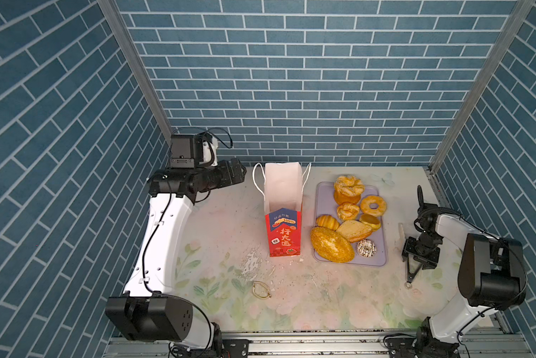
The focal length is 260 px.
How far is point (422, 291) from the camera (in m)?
0.87
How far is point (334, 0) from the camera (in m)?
0.76
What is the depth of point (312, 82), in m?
0.96
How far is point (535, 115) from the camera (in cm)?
74.1
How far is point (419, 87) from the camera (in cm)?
97.9
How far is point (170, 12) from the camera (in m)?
0.80
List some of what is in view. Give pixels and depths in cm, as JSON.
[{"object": "red paper gift bag", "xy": [283, 179], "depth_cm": 94.4}, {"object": "small shell shaped bread", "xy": [346, 210], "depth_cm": 103.5}, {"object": "chocolate sprinkled donut", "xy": [365, 248], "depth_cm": 94.9}, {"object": "purple plastic tray", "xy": [325, 203], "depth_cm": 111.6}, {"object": "small orange bun", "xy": [370, 220], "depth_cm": 100.5}, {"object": "large seeded oval bread", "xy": [327, 243], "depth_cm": 91.1}]
